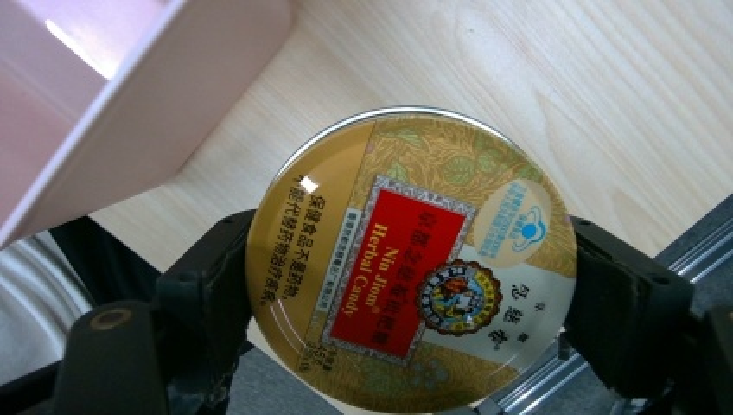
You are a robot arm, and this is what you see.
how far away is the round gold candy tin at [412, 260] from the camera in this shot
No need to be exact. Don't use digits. Sixty-nine millimetres.
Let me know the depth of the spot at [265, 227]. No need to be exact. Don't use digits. Seventy millimetres.
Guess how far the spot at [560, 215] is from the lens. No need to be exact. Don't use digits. Sixty-eight millimetres.
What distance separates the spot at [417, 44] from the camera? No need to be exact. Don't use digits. Two hundred twenty-five millimetres.
